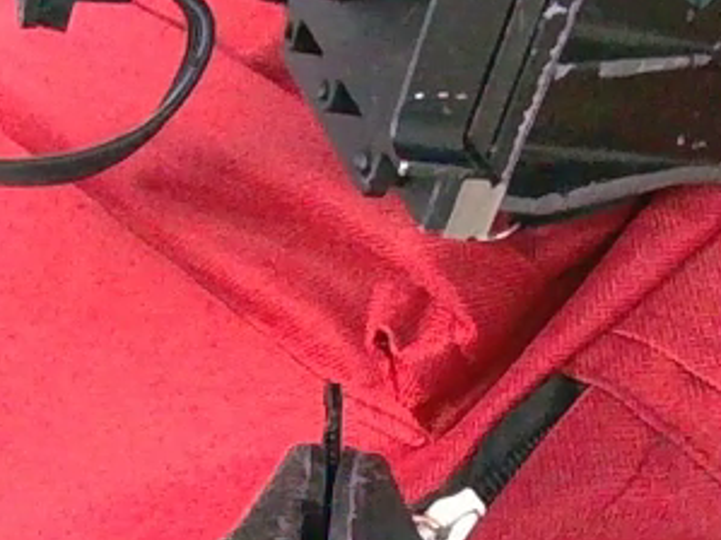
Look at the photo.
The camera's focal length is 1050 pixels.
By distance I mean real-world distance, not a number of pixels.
The point at (85, 102) and the point at (288, 220) are 70 millimeters apart.
The point at (242, 345) and the point at (92, 227) are 54 millimeters apart.
The point at (333, 468) and the point at (56, 302) are 154 millimeters apart.
Out of the point at (333, 468) and the point at (92, 227), the one further from the camera is the point at (92, 227).
Along the camera's viewing axis, the point at (242, 345) is 242 millimeters out.
The point at (56, 302) is at a depth of 266 millimeters.
